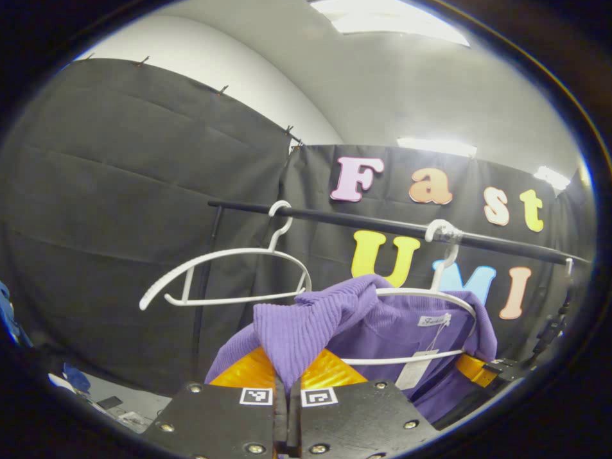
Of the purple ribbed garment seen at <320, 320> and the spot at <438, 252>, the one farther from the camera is the spot at <438, 252>.
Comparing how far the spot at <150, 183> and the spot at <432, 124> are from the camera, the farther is the spot at <432, 124>.
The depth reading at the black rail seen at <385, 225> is 25 centimetres.
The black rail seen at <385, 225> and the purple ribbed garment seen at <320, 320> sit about 18 centimetres from each other.
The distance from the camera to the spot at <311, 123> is 218 centimetres.
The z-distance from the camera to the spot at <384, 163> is 114 centimetres.
